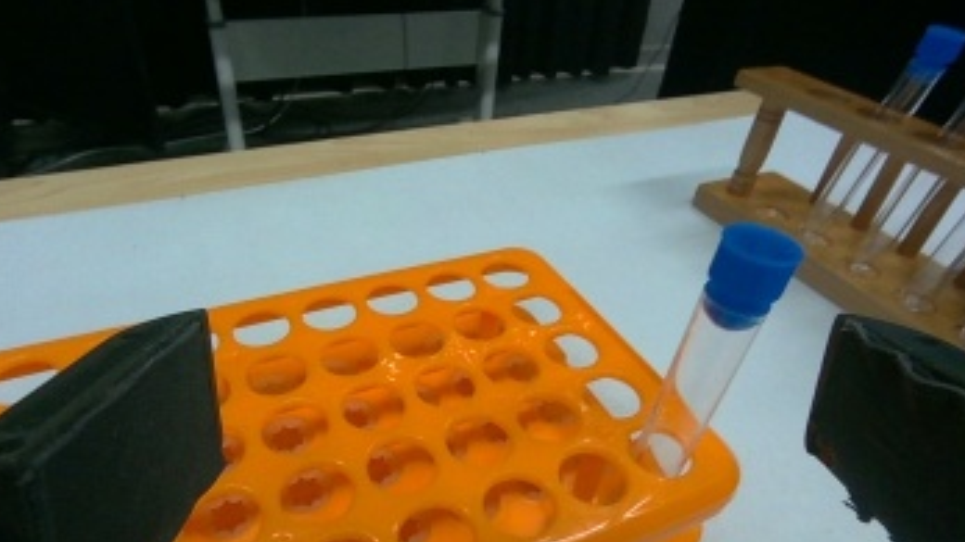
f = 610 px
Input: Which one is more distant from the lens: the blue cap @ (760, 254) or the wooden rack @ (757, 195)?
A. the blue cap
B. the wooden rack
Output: B. the wooden rack
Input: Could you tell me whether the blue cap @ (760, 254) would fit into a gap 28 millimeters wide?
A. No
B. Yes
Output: B. Yes
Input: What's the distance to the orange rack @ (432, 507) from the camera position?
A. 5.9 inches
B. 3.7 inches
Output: A. 5.9 inches
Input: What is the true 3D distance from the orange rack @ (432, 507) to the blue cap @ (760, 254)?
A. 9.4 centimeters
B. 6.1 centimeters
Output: A. 9.4 centimeters
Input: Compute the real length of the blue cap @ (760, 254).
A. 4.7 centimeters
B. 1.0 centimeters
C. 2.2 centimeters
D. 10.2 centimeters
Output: C. 2.2 centimeters
